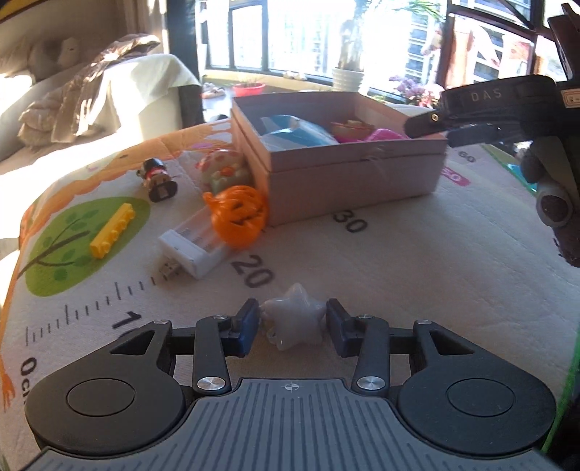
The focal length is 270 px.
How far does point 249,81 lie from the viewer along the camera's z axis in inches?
111.28

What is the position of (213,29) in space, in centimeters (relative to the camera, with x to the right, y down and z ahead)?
(-108.2, -296.9, 287.9)

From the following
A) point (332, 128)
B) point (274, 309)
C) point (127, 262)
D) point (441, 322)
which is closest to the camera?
point (274, 309)

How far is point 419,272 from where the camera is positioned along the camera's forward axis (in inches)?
7.78

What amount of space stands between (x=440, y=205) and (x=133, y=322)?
0.309 m

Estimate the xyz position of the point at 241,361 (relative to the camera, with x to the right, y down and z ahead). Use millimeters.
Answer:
(-28, 70, 144)

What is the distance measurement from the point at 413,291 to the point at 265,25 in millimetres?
3366

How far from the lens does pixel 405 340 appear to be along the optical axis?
0.090 meters

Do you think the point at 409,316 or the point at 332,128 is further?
the point at 332,128

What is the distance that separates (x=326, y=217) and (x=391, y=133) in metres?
0.123

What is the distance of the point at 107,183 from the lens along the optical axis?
0.289 meters

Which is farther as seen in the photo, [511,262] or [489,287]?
[511,262]

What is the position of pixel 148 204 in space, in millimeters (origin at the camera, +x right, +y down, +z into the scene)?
(-148, -37, 256)

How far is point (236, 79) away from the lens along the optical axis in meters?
2.938

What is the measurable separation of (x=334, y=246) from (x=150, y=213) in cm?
18.0

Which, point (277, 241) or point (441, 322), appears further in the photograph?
point (277, 241)

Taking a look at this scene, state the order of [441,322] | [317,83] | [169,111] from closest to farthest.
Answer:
[441,322] < [169,111] < [317,83]

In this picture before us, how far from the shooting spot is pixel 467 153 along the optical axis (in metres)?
0.379

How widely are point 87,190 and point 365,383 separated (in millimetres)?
372

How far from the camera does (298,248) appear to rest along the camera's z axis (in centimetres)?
21.4

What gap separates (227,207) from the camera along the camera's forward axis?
19.0cm

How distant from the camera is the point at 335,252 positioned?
0.697ft

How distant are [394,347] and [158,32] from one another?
4.199 ft
